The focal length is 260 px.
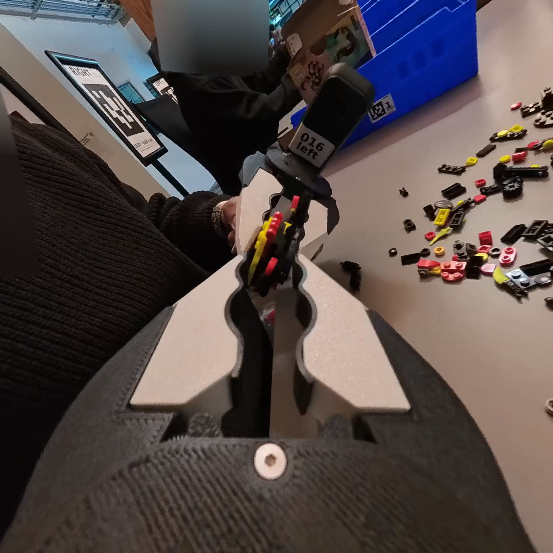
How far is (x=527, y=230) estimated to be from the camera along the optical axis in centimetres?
19.9

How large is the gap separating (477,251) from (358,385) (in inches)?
8.08

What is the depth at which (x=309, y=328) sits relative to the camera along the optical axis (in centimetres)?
8.7

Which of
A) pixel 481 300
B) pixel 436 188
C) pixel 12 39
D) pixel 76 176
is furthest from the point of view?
pixel 12 39

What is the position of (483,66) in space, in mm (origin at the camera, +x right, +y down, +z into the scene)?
(310, -313, 406)

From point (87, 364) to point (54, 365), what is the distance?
0.059ft

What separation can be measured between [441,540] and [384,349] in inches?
1.68

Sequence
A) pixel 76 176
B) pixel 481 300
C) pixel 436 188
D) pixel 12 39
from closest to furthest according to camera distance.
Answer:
pixel 481 300, pixel 76 176, pixel 436 188, pixel 12 39

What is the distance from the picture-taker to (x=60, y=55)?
2.186ft

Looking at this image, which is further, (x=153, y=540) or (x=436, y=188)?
(x=436, y=188)

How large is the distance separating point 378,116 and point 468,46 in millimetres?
133

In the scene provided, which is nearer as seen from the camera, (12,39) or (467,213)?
(467,213)

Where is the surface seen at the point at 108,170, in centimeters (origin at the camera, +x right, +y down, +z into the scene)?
(-21.0, -13.1, 32.9)

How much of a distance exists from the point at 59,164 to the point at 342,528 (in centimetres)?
31.5

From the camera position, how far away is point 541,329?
0.159 meters

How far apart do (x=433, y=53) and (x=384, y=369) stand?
505 millimetres

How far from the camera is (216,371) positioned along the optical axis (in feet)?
0.231

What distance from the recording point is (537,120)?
266 millimetres

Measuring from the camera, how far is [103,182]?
303 mm

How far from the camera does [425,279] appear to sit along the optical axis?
22.7 centimetres

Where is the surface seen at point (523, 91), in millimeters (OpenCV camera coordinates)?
(285, -213, 313)

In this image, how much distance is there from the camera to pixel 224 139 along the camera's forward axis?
40.07 inches

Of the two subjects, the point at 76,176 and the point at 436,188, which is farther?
the point at 436,188
